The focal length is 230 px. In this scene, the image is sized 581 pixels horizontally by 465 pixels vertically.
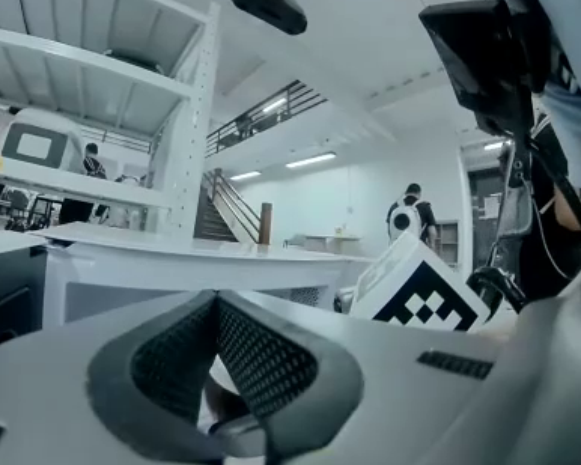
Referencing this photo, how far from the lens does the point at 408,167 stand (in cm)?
364.3

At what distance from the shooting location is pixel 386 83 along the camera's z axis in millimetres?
2520

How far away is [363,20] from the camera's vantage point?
1.58 m

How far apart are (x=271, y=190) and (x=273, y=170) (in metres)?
0.47

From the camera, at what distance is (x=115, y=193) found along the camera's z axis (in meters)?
0.51

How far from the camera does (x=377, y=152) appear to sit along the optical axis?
394.1cm

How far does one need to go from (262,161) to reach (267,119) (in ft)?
3.27

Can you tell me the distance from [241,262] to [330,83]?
2.68 metres

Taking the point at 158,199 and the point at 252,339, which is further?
the point at 158,199

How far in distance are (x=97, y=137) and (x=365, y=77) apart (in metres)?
5.59

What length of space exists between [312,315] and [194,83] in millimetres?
876

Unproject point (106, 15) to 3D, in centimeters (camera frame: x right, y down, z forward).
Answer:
(-75.8, -96.9, 48.5)

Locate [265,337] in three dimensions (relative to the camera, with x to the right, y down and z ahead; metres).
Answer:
(-0.008, 0.040, 0.086)

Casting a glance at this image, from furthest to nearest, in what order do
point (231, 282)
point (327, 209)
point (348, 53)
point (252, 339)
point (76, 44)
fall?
point (327, 209)
point (348, 53)
point (76, 44)
point (231, 282)
point (252, 339)

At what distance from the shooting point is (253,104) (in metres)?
4.16

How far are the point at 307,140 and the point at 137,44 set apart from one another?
3.75 meters

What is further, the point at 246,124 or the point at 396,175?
the point at 246,124

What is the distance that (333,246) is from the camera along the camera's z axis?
4317 mm

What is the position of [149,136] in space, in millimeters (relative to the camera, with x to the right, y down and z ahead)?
(-765, -528, 1011)

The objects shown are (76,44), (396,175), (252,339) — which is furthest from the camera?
(396,175)

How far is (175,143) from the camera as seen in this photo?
2.395 ft

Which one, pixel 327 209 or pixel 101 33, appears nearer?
pixel 101 33

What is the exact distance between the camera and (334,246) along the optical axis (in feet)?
14.12
